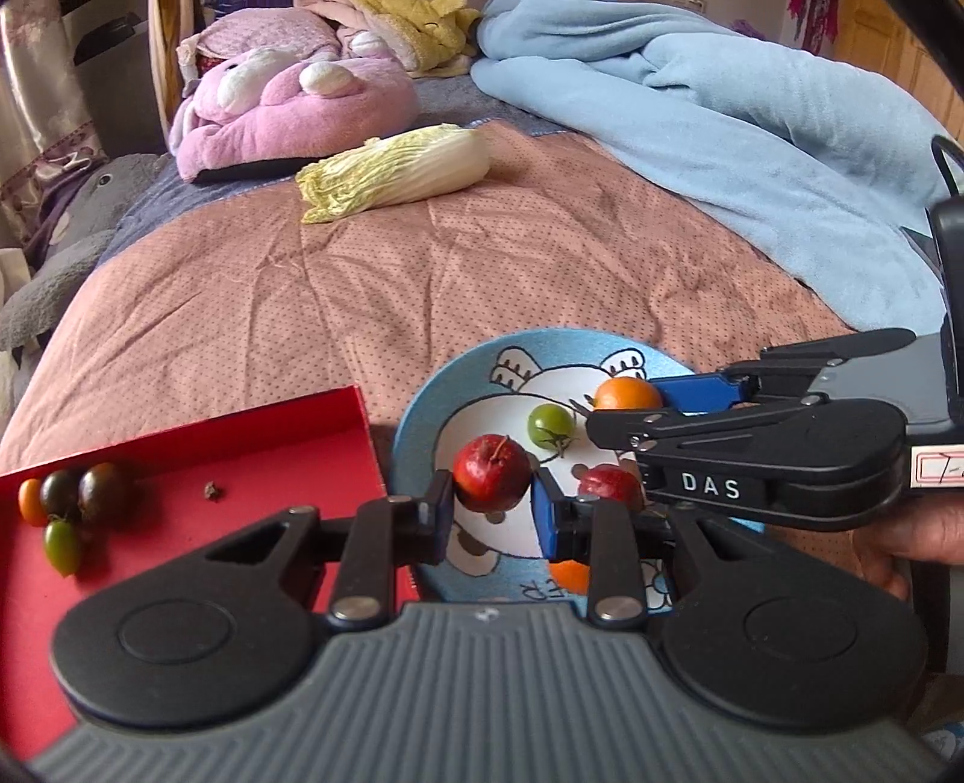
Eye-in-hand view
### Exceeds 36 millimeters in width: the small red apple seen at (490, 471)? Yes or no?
No

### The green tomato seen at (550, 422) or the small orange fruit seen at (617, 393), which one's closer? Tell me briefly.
The small orange fruit is nearer the lens.

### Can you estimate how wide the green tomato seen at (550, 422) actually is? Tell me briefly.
Looks like 27 millimeters.

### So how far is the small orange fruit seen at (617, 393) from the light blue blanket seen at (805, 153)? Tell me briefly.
approx 448 millimeters

